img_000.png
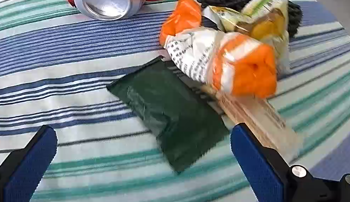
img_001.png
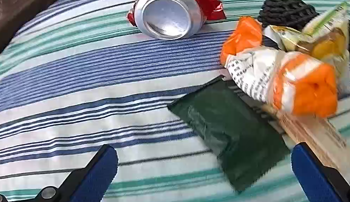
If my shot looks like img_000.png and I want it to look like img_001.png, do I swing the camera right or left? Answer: left
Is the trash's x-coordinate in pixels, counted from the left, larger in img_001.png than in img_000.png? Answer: yes
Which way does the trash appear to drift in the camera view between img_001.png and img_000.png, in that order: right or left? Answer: left
